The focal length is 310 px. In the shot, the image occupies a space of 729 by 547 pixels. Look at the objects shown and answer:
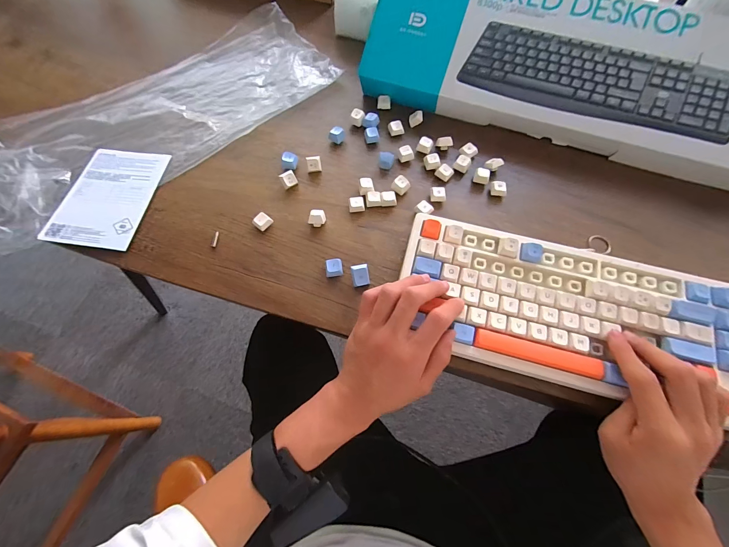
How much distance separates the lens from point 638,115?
36.7 cm

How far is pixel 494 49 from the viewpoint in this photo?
0.383 meters

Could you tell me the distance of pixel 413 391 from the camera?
280 millimetres

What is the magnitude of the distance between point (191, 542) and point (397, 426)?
2.594 ft

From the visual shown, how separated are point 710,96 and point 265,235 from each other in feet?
1.727

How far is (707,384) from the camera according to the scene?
24.7cm

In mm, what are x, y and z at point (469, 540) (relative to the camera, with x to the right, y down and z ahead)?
(136, 344, 402)

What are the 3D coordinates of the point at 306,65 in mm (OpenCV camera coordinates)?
(-87, -311, 466)

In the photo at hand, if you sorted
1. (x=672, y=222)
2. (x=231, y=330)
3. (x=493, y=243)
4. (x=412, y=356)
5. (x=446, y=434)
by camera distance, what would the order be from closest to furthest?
(x=412, y=356) → (x=493, y=243) → (x=672, y=222) → (x=446, y=434) → (x=231, y=330)

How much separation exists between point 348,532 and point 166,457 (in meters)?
0.825

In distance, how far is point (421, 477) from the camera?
0.447m

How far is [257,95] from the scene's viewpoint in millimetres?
447

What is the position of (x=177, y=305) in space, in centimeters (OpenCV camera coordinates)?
(-64.5, 11.1, 107.4)

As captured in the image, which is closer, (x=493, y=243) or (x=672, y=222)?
(x=493, y=243)

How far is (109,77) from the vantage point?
46.5 cm

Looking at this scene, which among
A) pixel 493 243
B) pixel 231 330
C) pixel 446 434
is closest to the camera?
pixel 493 243

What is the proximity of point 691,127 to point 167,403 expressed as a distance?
128.8 cm

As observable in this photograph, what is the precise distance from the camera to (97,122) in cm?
41.9

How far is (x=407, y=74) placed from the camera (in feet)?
1.343

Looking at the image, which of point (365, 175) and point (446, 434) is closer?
point (365, 175)

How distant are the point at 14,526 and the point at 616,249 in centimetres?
151.5

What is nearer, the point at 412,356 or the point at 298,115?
the point at 412,356

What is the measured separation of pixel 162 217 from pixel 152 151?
10.8cm
